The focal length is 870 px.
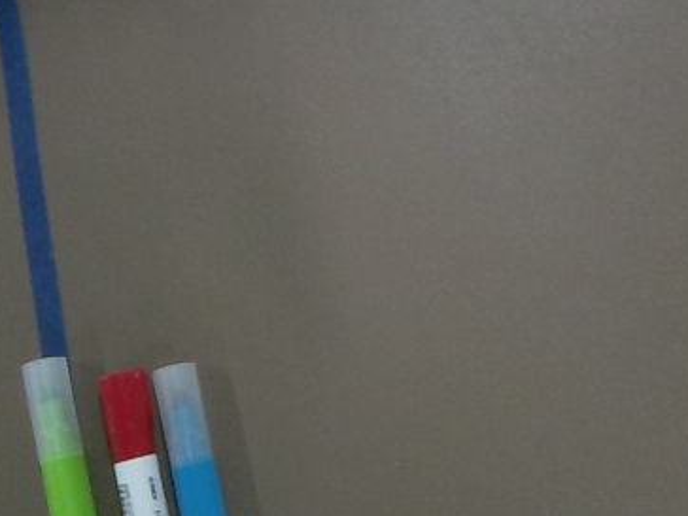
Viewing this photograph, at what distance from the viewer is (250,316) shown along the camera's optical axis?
0.325m

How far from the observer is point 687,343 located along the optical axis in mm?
316

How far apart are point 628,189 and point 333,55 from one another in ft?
0.406

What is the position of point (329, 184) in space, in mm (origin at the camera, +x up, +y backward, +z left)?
(28, -332, 5)

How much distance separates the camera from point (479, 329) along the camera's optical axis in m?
0.320

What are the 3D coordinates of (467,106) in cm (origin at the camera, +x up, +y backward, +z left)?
(5.8, -33.5, -4.8)

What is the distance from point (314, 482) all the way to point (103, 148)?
151 millimetres

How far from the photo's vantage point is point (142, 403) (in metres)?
0.313

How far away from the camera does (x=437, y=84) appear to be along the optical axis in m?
0.337

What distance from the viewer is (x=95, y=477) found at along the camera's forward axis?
31.9cm

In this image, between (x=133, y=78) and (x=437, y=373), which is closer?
(x=437, y=373)

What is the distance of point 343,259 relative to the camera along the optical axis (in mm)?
327

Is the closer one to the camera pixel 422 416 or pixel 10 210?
pixel 422 416

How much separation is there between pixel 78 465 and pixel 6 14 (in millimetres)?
180

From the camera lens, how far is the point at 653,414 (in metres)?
0.312

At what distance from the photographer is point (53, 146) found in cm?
34.0

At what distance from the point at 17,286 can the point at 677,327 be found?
0.246 m

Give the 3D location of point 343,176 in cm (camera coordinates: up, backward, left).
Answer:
(3.1, -33.3, 0.0)

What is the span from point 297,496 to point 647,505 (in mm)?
124

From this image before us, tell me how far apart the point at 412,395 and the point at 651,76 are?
0.500ft

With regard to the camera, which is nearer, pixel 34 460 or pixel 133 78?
pixel 34 460
